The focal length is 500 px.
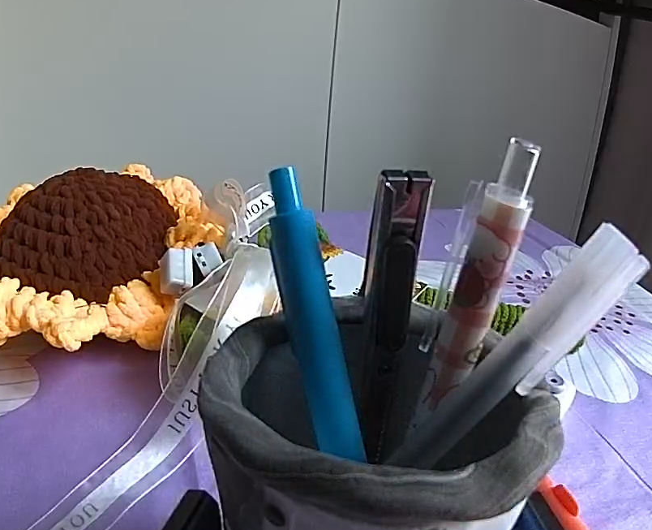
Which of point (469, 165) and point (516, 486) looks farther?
point (469, 165)

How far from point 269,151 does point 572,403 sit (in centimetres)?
51.6

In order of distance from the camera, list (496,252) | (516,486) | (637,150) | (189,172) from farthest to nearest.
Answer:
1. (637,150)
2. (189,172)
3. (496,252)
4. (516,486)

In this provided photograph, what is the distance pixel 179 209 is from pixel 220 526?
0.854ft

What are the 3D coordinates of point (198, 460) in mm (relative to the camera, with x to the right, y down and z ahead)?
(-55, 80, 193)

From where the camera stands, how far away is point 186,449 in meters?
0.198

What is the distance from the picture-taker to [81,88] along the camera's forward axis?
0.531 m

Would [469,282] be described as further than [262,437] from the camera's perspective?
Yes

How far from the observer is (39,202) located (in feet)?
0.871

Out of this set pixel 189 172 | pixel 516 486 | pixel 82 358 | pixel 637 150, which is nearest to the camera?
pixel 516 486

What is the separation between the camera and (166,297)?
267 mm

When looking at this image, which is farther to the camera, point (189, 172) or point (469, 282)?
point (189, 172)

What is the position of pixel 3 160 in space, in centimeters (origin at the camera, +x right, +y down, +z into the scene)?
(-40.4, -15.3, 52.5)

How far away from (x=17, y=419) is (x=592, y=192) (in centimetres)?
100.8

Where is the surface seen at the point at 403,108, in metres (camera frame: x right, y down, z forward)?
(0.106, -0.229, 0.690)

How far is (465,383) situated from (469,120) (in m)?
0.709

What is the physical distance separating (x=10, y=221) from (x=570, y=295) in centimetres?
30.2

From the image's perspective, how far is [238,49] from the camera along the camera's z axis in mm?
582

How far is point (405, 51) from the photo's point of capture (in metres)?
0.655

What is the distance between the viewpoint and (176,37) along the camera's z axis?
549 mm

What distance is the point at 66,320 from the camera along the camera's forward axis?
0.725 feet

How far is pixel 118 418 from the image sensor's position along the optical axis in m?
0.216

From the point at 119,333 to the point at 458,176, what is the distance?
0.639 meters
